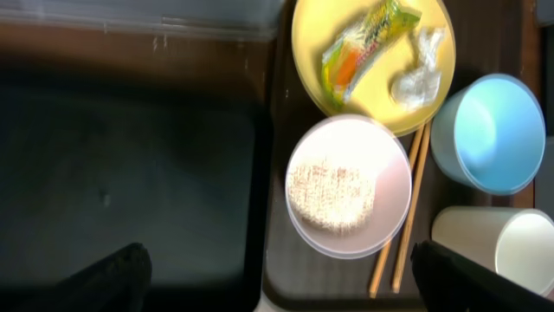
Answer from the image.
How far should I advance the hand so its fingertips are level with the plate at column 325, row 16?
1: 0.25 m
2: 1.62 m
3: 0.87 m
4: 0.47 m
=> 1
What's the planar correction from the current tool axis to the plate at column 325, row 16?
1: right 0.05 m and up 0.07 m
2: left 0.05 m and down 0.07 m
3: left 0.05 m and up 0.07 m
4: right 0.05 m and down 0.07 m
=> 1
